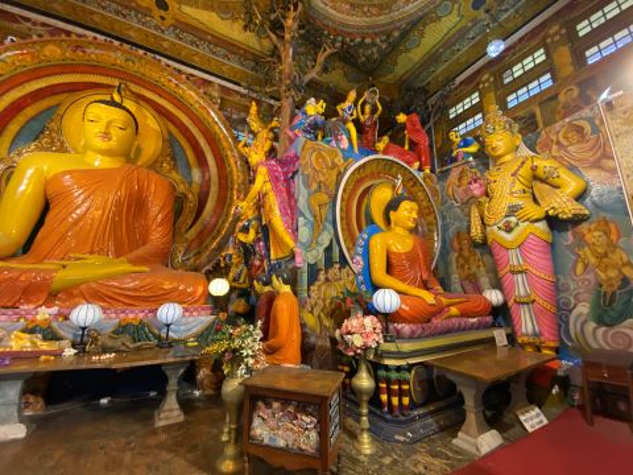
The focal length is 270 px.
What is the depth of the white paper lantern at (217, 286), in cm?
361.1
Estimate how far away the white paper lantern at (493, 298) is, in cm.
334.6
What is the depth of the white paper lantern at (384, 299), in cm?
229.1
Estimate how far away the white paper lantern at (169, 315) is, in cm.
279.1
